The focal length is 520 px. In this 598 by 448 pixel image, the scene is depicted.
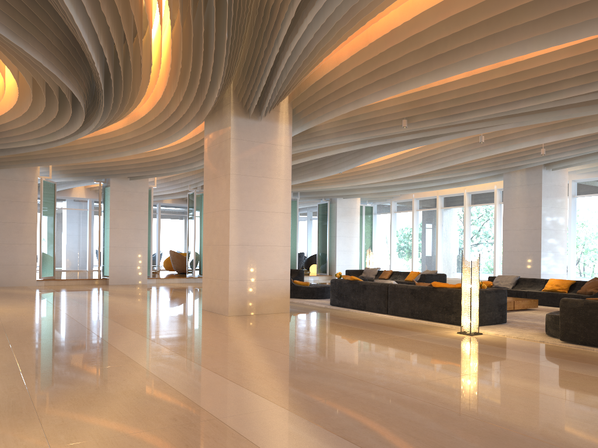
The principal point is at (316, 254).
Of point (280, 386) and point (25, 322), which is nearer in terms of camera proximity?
point (280, 386)

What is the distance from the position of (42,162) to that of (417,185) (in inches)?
467

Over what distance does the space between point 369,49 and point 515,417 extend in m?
5.39

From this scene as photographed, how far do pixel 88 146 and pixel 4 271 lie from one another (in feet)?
18.0

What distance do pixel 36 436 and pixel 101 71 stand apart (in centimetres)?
575

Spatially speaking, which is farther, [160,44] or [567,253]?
[567,253]

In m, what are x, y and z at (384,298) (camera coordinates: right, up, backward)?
(1.25, -0.83, -9.54)

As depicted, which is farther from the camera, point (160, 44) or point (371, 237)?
point (371, 237)

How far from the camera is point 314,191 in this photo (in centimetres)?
1967

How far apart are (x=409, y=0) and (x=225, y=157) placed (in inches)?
170

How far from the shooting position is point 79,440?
305 centimetres

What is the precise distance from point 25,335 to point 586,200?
15323 mm

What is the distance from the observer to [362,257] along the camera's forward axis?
23.5m

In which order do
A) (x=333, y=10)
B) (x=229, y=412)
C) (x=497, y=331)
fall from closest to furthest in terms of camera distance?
(x=229, y=412)
(x=333, y=10)
(x=497, y=331)

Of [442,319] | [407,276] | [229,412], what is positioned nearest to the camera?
[229,412]

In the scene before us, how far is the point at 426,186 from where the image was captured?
1803cm

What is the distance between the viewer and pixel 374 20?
21.2 feet

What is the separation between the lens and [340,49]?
25.0 ft

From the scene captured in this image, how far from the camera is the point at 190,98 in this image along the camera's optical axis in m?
8.98

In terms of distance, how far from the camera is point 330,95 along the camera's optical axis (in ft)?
28.5

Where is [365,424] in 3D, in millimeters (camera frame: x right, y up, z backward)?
(320, -1119, -3383)

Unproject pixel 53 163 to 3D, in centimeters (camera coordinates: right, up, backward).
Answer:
(-736, 254, -1446)

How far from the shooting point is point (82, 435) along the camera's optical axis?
312cm
